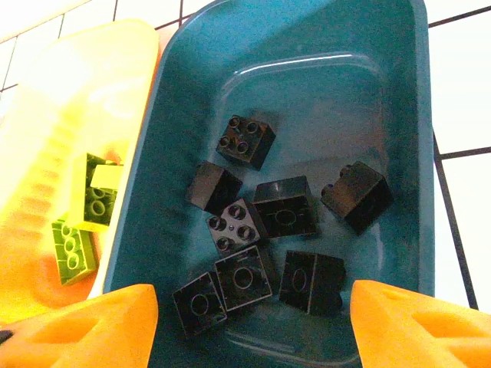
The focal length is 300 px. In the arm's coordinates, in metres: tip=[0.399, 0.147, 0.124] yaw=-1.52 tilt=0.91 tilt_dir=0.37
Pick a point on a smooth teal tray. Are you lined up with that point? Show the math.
Smooth teal tray: pixel (399, 115)
Going straight down, the gripper lands at: (309, 302)
Gap right in the picture ≈ 0.065 m
Gap up in the picture ≈ 0.107 m
Picture right, in the arm's axes = (cos(yaw), sin(yaw)) = (cos(-1.52), sin(-1.52)) = (0.051, -0.999)
Picture up, in the arm's axes = (-sin(yaw), cos(yaw)) = (0.999, 0.051)
Move = gap right × picture right + gap up × picture up = 0.065 × (0.051, -0.999) + 0.107 × (0.999, 0.051) = (0.110, -0.059) m
Target = tip + move = (0.399, 0.147) + (0.110, -0.059) = (0.509, 0.088) m
Length of the move = √(0.110² + (-0.059)²) = 0.125 m
Lined up (within 0.02 m)? 0.125 ≥ 0.02, so no
